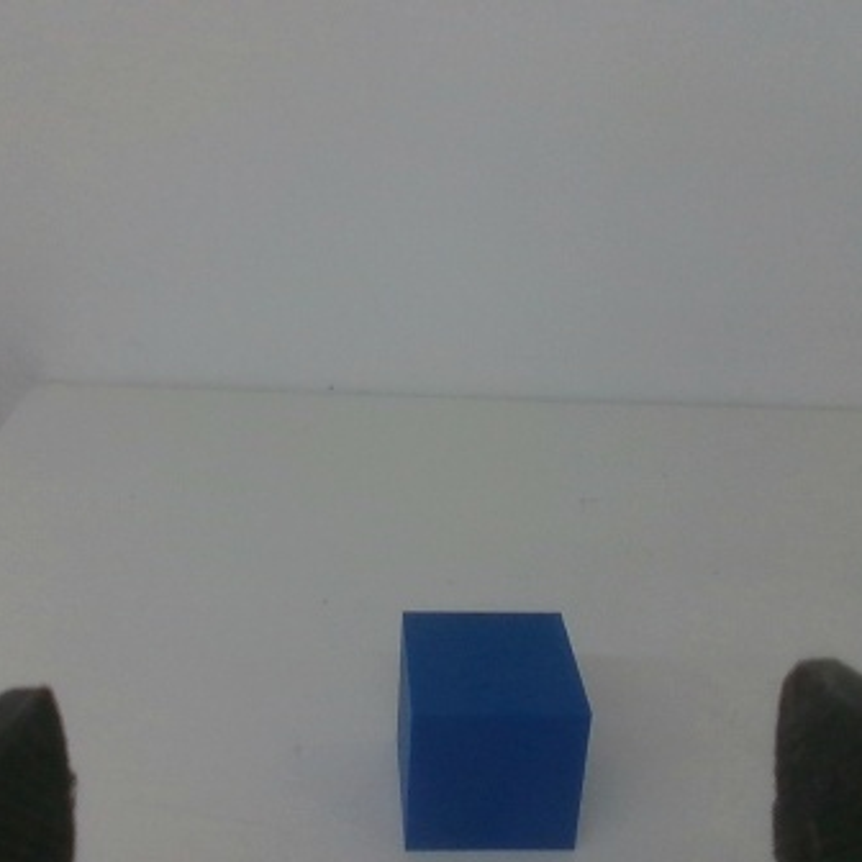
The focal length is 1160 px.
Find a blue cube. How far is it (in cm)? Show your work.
Location: (491, 727)
Edges: (495, 614), (495, 850)
Span in the image = 850 - 614 = 236 px
True span ≈ 6.9 cm
Depth = focal length * true span / span in the image = 1160 * 6.9 / 236 = 33.9 cm
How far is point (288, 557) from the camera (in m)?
0.498
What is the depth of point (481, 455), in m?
0.592
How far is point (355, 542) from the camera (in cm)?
51.0
